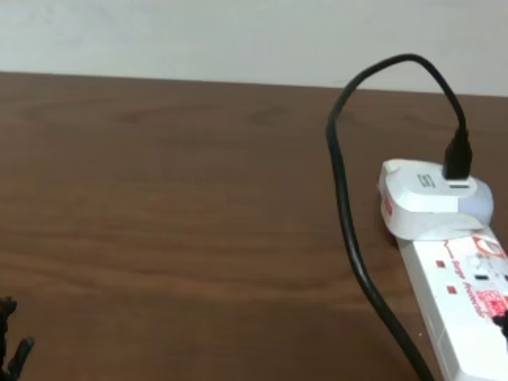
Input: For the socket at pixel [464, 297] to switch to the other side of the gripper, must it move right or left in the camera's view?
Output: left
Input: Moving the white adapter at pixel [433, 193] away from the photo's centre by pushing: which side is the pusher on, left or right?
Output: left
